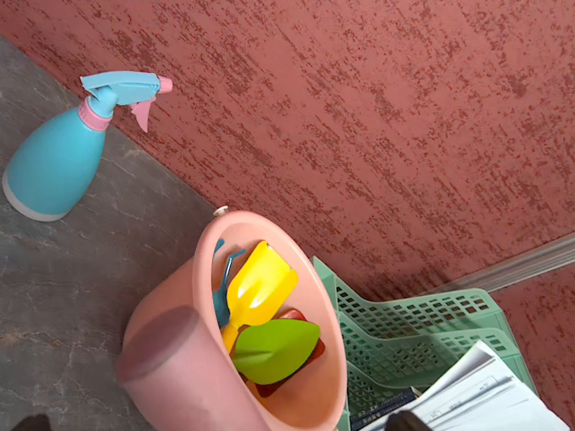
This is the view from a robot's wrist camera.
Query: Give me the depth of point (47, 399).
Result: Maybe 0.317 m.
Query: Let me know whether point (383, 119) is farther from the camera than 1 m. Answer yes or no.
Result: no
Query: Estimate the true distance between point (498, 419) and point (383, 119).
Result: Just about 0.405 m.
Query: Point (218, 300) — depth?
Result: Estimated at 0.425 m.
